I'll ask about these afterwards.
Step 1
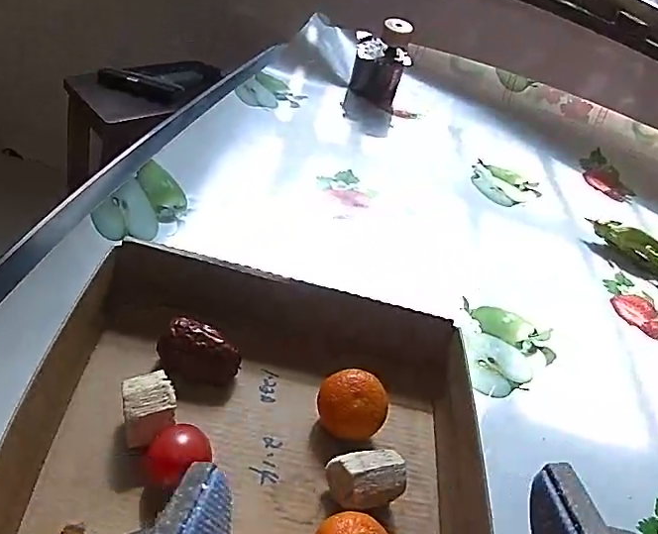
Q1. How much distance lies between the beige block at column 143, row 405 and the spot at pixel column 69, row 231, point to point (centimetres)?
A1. 14.2 centimeters.

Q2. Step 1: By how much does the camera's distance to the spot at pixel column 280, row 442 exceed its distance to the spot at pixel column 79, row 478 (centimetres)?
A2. 4.3 centimeters.

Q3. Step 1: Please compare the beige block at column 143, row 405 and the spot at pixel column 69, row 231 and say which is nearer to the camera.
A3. The beige block at column 143, row 405.

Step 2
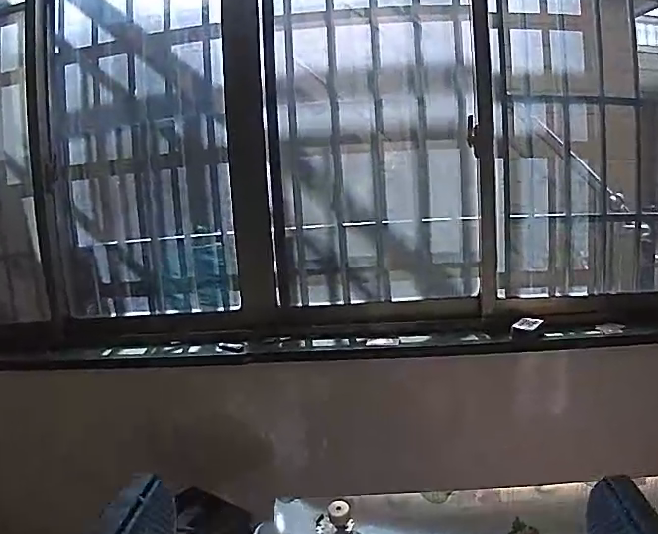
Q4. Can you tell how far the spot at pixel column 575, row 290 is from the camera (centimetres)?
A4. 158.7 centimeters.

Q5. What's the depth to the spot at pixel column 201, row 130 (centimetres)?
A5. 161.8 centimeters.

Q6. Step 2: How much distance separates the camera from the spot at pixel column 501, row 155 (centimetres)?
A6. 153.9 centimeters.

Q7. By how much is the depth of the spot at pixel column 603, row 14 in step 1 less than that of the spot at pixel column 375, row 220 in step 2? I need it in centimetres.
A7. 43.0 centimeters.

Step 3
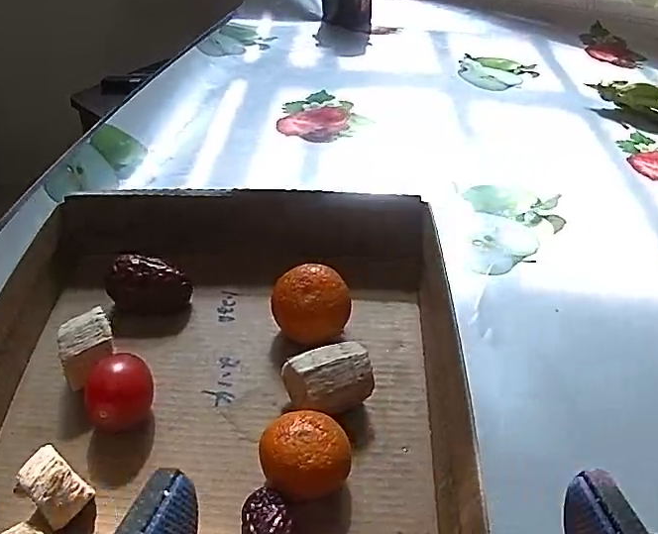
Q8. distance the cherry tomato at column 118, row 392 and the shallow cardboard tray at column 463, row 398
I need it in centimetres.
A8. 13.2 centimeters.

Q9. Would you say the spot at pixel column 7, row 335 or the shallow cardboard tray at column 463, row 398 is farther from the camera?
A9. The spot at pixel column 7, row 335.

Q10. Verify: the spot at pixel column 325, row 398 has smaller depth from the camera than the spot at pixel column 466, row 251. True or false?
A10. True.

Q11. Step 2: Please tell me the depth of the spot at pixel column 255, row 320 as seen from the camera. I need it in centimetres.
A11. 169.0 centimeters.

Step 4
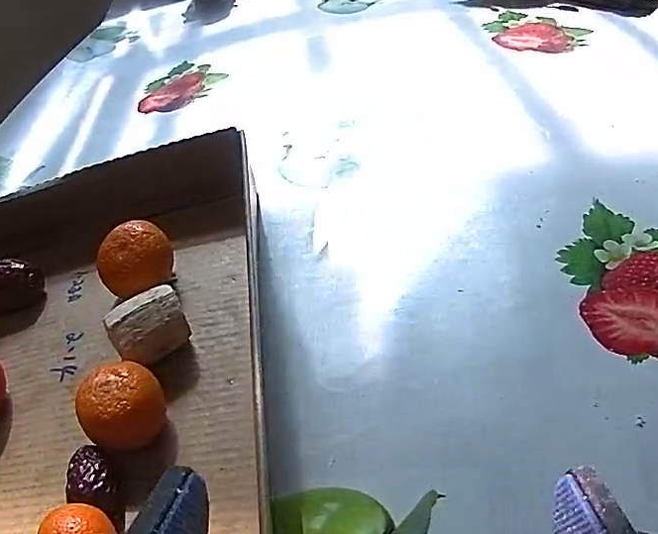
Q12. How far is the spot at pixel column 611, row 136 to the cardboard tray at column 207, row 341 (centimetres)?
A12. 22.5 centimeters.

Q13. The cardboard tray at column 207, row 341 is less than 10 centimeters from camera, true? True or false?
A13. False.

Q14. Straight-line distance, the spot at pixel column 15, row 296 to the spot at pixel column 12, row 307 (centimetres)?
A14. 0.8 centimeters.

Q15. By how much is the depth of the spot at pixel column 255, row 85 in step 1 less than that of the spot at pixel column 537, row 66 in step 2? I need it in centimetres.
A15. 88.6 centimeters.

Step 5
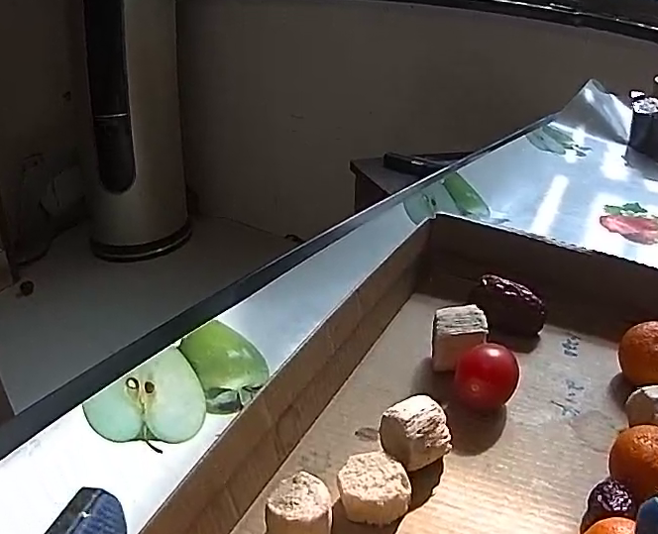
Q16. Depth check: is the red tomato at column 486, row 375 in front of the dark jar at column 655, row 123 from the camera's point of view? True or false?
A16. True.

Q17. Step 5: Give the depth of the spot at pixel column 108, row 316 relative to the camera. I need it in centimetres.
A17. 170.4 centimeters.

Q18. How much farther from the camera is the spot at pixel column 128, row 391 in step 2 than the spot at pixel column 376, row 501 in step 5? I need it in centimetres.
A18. 139.5 centimeters.

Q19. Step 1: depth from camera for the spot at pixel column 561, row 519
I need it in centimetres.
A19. 9.5 centimeters.

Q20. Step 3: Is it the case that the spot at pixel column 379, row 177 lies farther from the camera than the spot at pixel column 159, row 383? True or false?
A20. True.

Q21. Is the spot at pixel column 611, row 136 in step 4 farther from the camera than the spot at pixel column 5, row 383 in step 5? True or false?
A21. False.

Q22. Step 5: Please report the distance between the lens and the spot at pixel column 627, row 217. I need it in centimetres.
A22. 48.0 centimeters.

